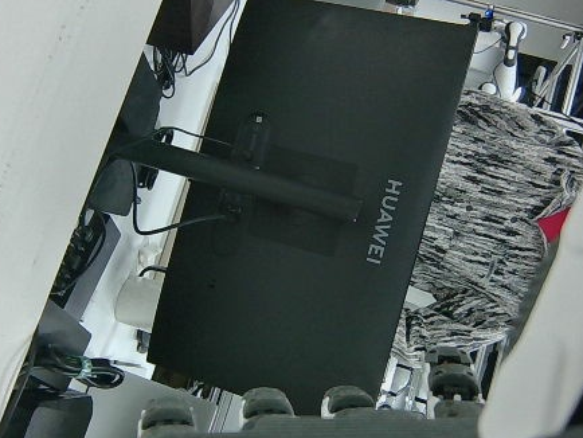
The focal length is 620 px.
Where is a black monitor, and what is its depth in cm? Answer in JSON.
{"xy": [336, 96], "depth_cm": 80.2}
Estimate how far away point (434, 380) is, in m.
0.18
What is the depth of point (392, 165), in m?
0.78
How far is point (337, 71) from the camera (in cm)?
80.7
